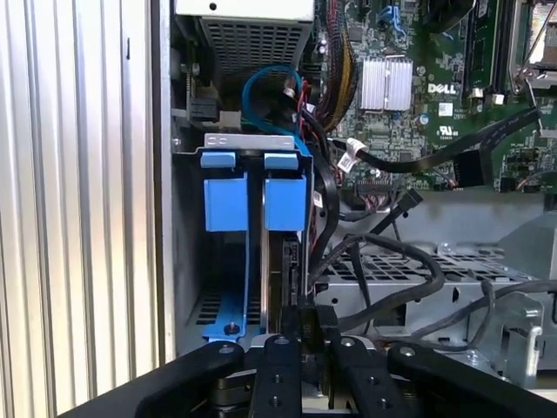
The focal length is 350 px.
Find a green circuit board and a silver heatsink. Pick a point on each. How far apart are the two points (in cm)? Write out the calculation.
Green circuit board: pixel (438, 117), depth ≈ 31.0 cm
Silver heatsink: pixel (385, 87), depth ≈ 29.6 cm
Offset across the image ≈ 5.6 cm
Depth offset = 31.0 - 29.6 = 1.4 cm
Total distance = √(offset across the image² + depth offset²) = √(5.6² + 1.4²) = 5.8 cm
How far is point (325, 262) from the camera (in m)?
0.232
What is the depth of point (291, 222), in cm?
17.4
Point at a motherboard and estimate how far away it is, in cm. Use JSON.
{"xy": [459, 83], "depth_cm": 30.7}
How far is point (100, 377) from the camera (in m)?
0.334
